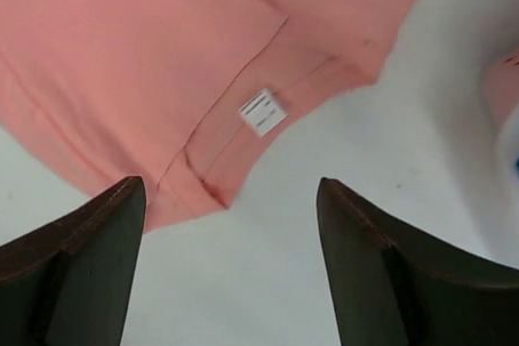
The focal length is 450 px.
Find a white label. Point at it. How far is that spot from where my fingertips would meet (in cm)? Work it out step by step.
Where the fingertips would meet: pixel (229, 185), depth ≈ 14.9 cm
White label: pixel (262, 113), depth ≈ 31.1 cm
Forward = object depth − fingertip depth = 31.1 − 14.9 = 16.2 cm
Right of the fingertips ≈ 2.3 cm
Down from the fingertips ≈ -2.7 cm
Straight-line distance = √(forward² + right² + down²) = √(16.2² + 2.3² + (-2.7)²) = 16.6 cm
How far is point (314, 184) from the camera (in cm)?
36.1
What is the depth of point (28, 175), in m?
0.349
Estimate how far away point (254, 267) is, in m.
0.399
